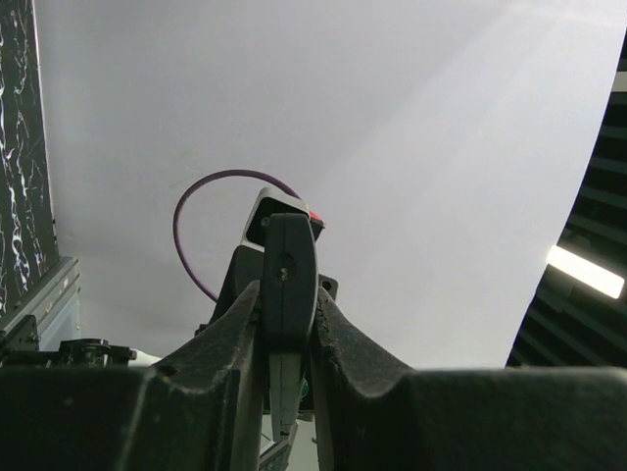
Question: In three-dimensional space, how far apart are the spot at (125, 259) and the spot at (13, 89)?
1) 34.2 cm 2) 54.3 cm 3) 21.6 cm 4) 13.6 cm
Answer: 1)

Question: Depth to the spot at (125, 259), please.
1) 166.0 cm 2) 76.4 cm 3) 16.1 cm 4) 35.1 cm
Answer: 2)

Question: Tell me which of the spot at (13, 89) and the spot at (261, 166) is more distant from the lens.
1) the spot at (261, 166) 2) the spot at (13, 89)
Answer: 1)

Question: How far does the camera sit from the spot at (110, 339)?
1) 45.1 cm 2) 81.9 cm 3) 24.8 cm
Answer: 2)

Question: At what distance from the camera does the spot at (467, 324) appear?
1) 94.4 cm 2) 66.9 cm
Answer: 1)

Question: Compute the depth of the spot at (282, 100) in camera coordinates.
1) 119.3 cm 2) 42.2 cm 3) 70.9 cm
Answer: 3)

